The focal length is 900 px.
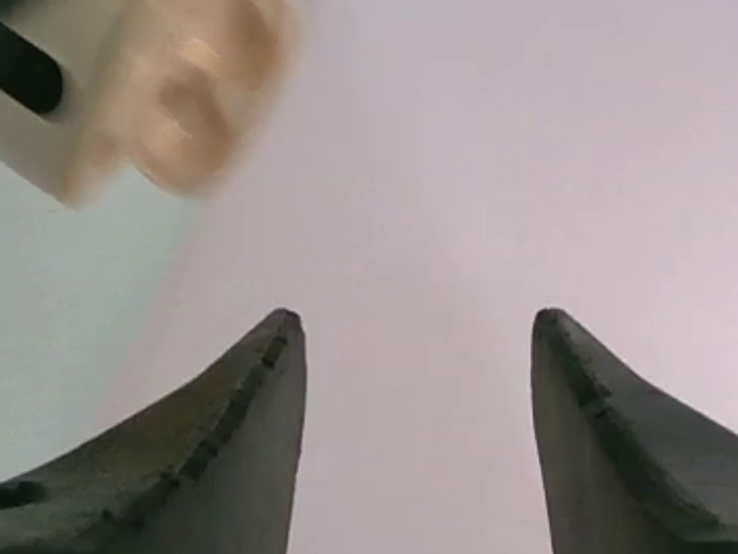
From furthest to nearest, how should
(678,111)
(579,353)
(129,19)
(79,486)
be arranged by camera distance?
(678,111) → (129,19) → (579,353) → (79,486)

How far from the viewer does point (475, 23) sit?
765 millimetres

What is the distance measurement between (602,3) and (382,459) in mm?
434

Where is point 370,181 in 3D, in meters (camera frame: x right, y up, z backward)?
(0.002, 0.083, -0.771)

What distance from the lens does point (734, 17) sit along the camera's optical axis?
2.418 ft

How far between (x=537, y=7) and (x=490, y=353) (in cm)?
30.2

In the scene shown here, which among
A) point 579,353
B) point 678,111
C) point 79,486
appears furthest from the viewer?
point 678,111

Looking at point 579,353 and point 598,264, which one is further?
point 598,264

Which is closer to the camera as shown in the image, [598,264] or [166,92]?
[166,92]

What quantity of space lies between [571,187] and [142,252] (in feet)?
1.164

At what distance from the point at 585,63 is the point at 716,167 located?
5.57 inches

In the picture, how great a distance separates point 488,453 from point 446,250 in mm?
173

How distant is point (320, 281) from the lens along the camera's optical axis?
0.773 meters

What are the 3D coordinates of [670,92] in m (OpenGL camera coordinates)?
(0.259, 0.158, -0.742)

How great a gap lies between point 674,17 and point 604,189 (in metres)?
0.163

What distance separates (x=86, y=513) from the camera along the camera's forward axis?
69 mm

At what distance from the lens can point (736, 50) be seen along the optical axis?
0.736 metres

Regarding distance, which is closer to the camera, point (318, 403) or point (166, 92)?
point (166, 92)

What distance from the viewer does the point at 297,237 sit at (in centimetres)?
77.6

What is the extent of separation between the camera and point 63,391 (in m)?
0.691

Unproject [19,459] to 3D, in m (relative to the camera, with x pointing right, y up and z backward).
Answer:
(-0.254, -0.132, -0.678)

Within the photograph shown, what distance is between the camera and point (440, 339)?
0.759m

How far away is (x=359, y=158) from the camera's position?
2.534 ft
